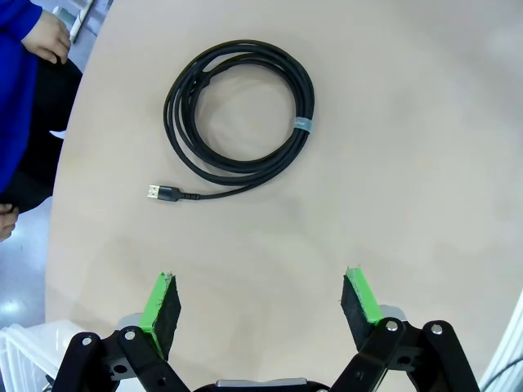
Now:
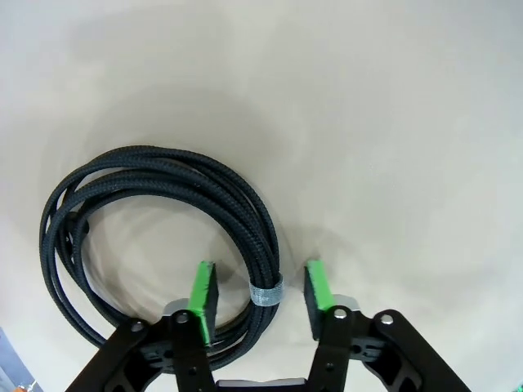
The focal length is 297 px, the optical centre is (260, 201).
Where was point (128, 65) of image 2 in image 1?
[267, 19]
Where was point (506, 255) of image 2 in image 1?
[453, 163]
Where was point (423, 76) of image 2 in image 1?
[394, 51]
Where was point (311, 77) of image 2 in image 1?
[344, 41]
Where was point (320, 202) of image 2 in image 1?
[339, 92]
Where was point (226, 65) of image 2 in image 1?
[310, 30]
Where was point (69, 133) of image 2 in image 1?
[223, 37]
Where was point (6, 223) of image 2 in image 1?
[143, 76]
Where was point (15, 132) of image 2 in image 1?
[185, 30]
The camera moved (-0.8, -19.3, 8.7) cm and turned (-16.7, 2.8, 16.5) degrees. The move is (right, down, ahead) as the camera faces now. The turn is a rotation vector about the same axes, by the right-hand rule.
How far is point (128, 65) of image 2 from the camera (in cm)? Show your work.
Match in image 1: (267, 19)
Lens distortion: too large to triangulate
Depth by eye: about 12.1 cm
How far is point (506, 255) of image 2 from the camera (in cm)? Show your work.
Match in image 1: (453, 163)
Lens distortion: too large to triangulate
Depth by eye: about 14.2 cm
